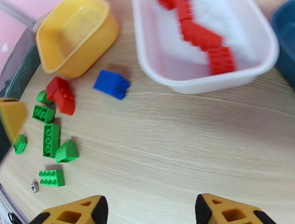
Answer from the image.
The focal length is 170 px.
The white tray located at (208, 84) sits 16 cm from the camera.
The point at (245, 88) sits 20 cm from the camera.
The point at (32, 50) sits 34 cm from the camera.
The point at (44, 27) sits 33 cm from the camera.
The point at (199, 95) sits 22 cm from the camera.
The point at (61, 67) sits 24 cm from the camera.
